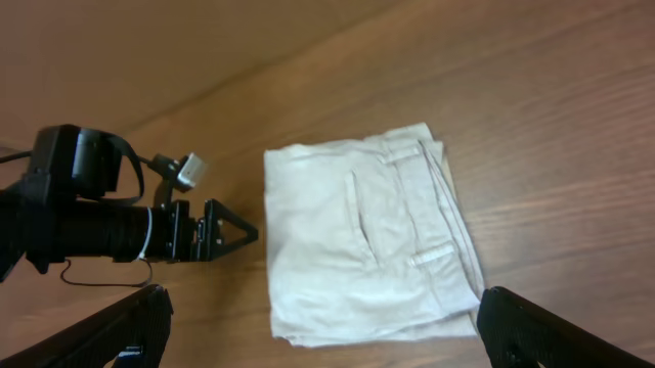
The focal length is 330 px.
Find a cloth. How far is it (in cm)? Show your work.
Pixel: (376, 275)
Opposite edges: (366, 138), (379, 339)
Size in pixels = √((379 - 366)² + (339 - 138)²) = 201 px
Physical size ≈ 27.2 cm
Distance = focal length · physical size / size in pixels = 330 · 27.2 / 201 = 44.7 cm
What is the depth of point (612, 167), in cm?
37.3
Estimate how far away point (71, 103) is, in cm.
67.9
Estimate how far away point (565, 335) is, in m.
0.064
